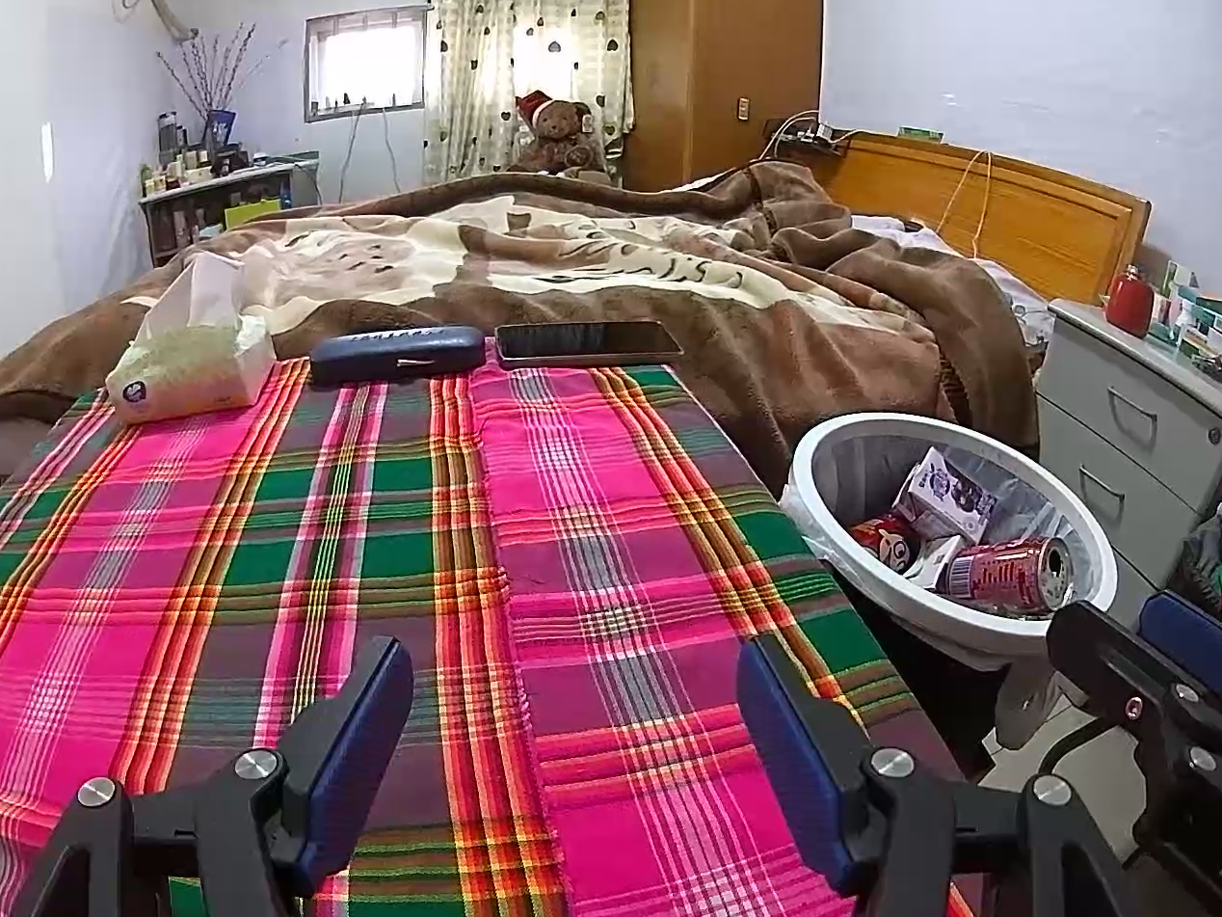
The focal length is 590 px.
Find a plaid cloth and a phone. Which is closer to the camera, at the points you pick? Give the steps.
Plaid cloth: at (577, 876), depth: about 15.6 cm
Phone: at (529, 341), depth: about 49.9 cm
Depths: 15.6 < 49.9
Closer to the camera: plaid cloth
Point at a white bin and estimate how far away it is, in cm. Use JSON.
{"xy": [851, 468], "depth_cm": 42.2}
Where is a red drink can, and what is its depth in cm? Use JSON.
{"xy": [1027, 577], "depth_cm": 28.1}
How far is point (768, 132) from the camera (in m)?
1.82
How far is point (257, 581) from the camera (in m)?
0.26
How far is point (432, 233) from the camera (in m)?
1.18
